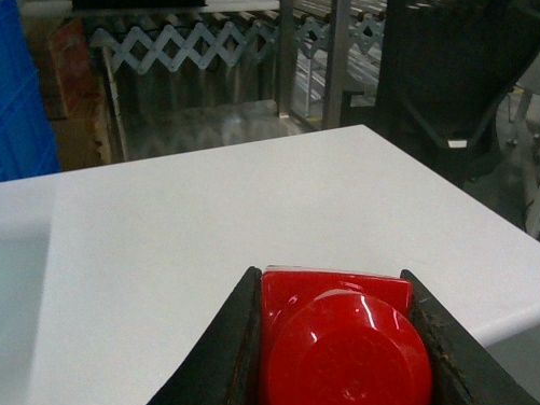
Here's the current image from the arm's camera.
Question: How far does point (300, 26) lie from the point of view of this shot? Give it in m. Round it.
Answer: 1.71 m

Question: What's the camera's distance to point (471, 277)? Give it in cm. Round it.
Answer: 48 cm

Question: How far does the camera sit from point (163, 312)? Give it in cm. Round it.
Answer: 44 cm

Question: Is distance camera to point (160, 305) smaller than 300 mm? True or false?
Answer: false

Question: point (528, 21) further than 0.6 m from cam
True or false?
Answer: true

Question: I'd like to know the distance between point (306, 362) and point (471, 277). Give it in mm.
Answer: 476 mm

